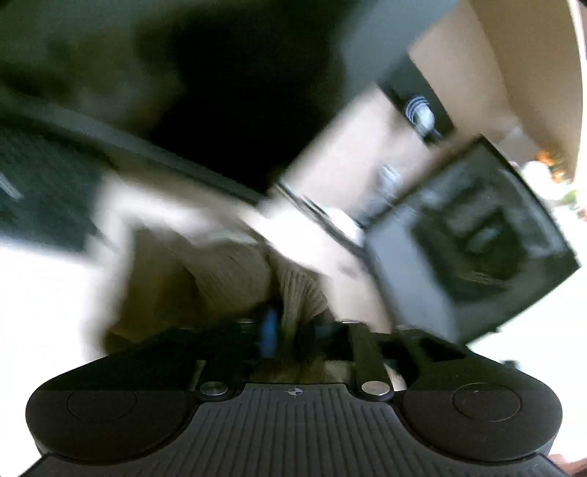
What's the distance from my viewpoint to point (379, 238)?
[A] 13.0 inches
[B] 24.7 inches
B
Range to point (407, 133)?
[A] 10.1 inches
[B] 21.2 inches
B
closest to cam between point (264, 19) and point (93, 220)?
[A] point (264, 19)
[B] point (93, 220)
A
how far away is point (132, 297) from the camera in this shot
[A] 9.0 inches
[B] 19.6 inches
A
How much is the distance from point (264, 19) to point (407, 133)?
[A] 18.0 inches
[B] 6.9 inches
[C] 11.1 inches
A
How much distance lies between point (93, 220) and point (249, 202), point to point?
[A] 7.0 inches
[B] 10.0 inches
A
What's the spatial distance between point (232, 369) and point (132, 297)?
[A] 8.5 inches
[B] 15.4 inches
A
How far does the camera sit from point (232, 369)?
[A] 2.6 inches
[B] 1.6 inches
A
